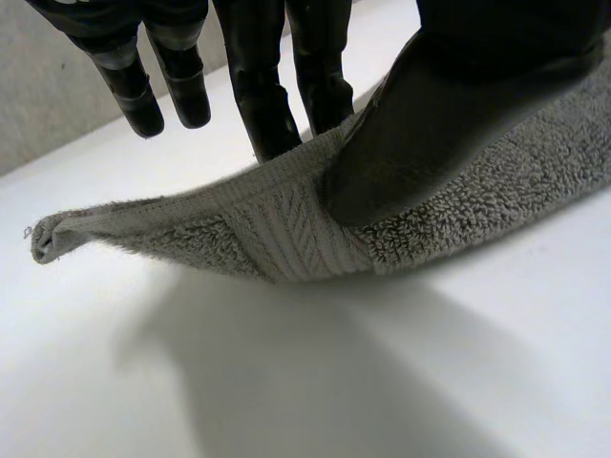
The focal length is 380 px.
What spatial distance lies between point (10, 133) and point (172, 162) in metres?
0.368

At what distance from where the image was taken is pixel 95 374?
0.700ft

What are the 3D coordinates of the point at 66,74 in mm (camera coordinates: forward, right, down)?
(577, -373, -245)

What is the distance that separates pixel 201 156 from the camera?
385 millimetres

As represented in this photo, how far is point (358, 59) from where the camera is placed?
487mm

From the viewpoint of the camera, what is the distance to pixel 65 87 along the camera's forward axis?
1.909 feet

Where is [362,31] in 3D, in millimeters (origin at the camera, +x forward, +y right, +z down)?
(588, 88, -317)

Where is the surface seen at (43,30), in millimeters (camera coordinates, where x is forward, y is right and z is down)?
(544, -385, -296)

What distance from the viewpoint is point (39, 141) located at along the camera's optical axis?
59.0 cm

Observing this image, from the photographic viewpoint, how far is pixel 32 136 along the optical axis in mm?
584

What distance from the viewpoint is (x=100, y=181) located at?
0.401m

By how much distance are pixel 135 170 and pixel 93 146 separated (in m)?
0.175

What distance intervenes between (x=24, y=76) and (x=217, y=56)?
300mm

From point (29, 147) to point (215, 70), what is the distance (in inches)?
12.86

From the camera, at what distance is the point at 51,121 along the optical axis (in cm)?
58.8

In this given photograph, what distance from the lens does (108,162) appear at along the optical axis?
0.443 metres

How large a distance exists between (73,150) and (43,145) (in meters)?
0.100
